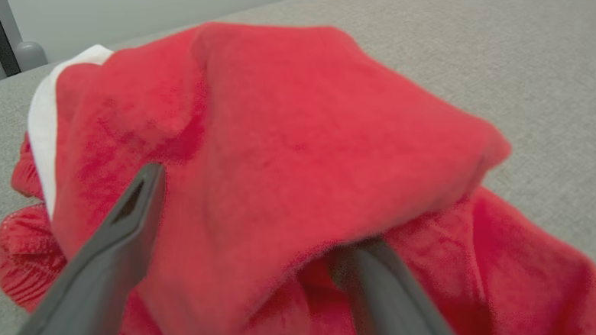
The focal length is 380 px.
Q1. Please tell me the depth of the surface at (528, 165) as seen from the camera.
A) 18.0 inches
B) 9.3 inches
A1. B

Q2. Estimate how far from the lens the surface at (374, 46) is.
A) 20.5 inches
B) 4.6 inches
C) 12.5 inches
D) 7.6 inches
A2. C

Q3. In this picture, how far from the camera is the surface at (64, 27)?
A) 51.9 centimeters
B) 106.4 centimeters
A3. A

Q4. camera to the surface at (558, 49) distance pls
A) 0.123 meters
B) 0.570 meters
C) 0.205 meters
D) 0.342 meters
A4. D

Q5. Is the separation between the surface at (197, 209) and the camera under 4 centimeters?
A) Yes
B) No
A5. B

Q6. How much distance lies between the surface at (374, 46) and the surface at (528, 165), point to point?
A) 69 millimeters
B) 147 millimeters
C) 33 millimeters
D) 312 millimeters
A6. B

